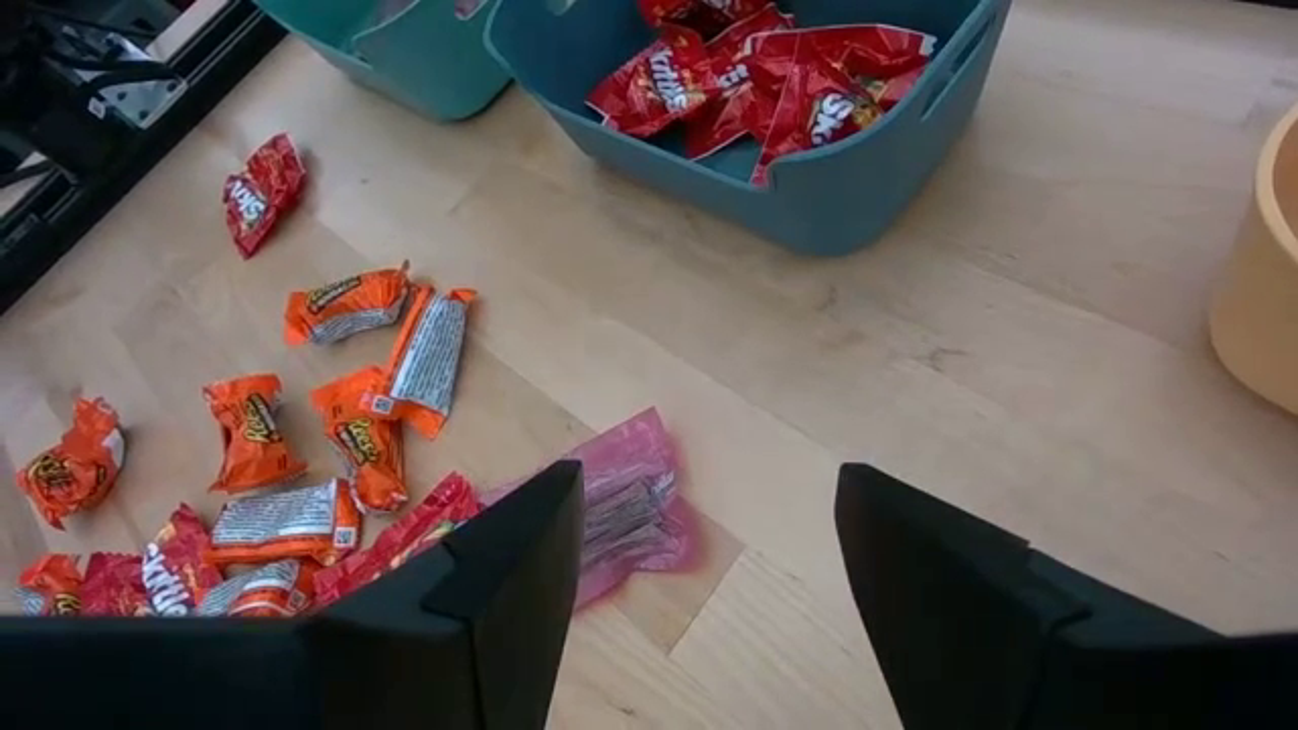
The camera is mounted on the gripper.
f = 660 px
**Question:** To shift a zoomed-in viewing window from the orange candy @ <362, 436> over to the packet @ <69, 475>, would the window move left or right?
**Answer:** Left.

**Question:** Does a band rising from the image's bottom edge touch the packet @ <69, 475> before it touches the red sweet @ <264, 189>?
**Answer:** Yes.

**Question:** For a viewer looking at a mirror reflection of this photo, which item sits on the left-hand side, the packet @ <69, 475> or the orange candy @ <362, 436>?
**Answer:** The orange candy.

